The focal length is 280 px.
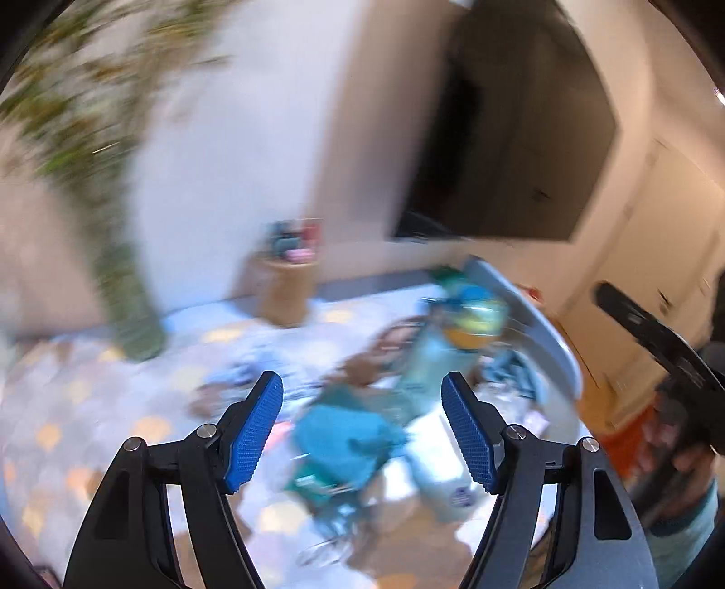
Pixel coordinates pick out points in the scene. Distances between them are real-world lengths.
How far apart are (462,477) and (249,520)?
233mm

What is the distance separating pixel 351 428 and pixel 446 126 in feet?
1.233

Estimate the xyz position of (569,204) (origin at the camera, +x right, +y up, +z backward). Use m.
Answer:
(0.621, 0.292, -0.616)

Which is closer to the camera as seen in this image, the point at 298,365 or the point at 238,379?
the point at 238,379

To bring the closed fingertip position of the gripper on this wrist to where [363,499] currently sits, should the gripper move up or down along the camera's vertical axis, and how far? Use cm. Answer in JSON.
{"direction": "down", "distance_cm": 17.0}

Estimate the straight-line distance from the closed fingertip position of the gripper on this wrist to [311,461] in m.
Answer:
0.193

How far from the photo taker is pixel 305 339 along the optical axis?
406 mm

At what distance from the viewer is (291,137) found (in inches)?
12.04

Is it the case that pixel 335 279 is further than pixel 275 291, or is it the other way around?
pixel 335 279

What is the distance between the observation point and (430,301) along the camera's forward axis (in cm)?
57.3

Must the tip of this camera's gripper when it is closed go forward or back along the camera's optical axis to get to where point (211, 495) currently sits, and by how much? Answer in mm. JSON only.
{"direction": "back", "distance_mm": 83}

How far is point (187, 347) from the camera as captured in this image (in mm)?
336

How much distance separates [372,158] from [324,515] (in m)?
0.474

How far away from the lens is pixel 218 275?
0.393 metres

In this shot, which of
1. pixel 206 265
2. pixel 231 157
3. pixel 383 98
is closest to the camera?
pixel 231 157

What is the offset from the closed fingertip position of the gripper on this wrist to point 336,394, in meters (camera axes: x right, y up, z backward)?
(-0.027, -0.073, -0.186)

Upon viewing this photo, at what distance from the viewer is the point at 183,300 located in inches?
15.05

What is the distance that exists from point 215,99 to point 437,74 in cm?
31.8

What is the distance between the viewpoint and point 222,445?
68 mm

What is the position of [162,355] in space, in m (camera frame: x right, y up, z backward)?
(-0.275, -0.073, -0.314)

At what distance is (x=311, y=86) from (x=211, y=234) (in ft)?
0.782

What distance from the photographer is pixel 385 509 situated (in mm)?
240

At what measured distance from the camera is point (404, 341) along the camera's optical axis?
0.346m

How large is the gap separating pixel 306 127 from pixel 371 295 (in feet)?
1.074

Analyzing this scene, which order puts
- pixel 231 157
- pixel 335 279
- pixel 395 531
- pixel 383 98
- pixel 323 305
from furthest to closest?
pixel 335 279, pixel 323 305, pixel 383 98, pixel 231 157, pixel 395 531

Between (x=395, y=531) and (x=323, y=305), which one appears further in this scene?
(x=323, y=305)

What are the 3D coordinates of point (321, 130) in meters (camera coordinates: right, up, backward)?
(-0.051, 0.229, -0.318)
